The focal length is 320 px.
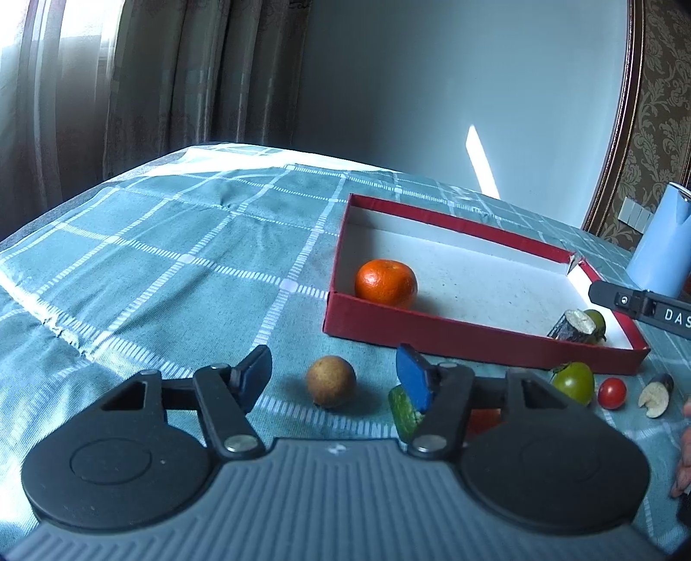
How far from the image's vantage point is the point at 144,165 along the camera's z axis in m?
0.45

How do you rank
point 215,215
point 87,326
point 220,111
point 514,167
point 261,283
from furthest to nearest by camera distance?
1. point 514,167
2. point 220,111
3. point 215,215
4. point 261,283
5. point 87,326

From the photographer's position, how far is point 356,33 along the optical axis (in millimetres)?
986

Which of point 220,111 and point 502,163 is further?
point 502,163

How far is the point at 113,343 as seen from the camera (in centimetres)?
15.3

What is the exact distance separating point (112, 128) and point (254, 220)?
58.4cm

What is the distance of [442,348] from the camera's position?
19.6cm

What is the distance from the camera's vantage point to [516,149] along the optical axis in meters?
0.96

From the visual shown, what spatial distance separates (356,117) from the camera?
3.754 feet

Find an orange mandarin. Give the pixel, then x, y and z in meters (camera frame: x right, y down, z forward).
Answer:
[385,283], at (0.032, 0.006, 0.209)

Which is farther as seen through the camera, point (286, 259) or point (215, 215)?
point (215, 215)

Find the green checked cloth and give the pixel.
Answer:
(151,268)

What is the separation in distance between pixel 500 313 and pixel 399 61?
110.5 centimetres

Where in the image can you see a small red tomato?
[612, 393]

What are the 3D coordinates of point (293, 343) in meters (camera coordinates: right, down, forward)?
(-0.026, 0.043, 0.192)

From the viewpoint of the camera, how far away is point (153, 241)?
0.847 feet

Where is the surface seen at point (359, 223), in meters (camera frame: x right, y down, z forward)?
(0.026, -0.055, 0.347)

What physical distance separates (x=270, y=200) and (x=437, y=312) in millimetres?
241

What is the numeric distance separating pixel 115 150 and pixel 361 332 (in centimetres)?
82.1

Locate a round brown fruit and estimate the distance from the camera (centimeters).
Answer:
(331,381), 14.7 centimeters

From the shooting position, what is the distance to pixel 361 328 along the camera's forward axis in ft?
0.64
